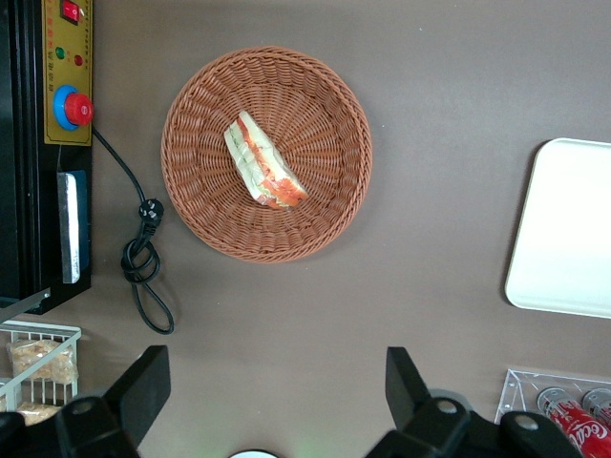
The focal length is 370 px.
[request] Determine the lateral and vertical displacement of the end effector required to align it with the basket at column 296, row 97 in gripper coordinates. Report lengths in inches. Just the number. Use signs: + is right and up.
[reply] (-0.1, 7.2)
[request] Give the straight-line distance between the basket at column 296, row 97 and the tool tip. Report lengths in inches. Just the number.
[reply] 17.3
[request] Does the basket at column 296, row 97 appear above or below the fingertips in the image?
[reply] above
